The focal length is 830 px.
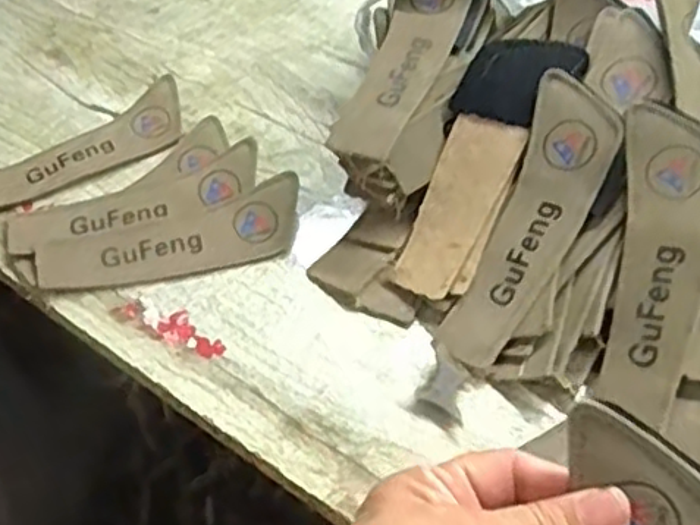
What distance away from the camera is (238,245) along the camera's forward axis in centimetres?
47.5

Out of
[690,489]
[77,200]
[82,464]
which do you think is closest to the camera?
[690,489]

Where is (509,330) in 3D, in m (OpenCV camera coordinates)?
(0.080, 0.034, 0.427)

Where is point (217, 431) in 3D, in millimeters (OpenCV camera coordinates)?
(-67, 86, 412)

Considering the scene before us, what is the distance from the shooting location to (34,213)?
49.3cm

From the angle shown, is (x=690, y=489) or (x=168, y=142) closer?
(x=690, y=489)

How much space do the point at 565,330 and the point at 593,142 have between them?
97 millimetres

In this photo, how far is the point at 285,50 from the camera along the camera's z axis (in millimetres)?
599

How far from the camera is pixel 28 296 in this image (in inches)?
17.96

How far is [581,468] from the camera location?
0.278m

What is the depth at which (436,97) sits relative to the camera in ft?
1.539

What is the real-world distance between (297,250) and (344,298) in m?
0.043

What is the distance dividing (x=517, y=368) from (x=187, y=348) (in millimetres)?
171

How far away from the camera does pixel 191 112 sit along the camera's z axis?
555 mm

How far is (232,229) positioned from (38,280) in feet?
0.373

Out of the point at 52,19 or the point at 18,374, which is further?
the point at 18,374

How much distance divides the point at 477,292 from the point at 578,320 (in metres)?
0.052

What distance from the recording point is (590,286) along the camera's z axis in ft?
1.390

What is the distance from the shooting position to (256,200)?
0.487 metres

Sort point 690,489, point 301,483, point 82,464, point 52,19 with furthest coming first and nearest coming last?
point 82,464, point 52,19, point 301,483, point 690,489

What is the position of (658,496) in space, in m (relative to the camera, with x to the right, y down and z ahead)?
(0.094, 0.072, 0.264)

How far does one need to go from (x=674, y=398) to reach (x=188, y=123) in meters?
0.334

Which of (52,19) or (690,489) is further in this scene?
(52,19)
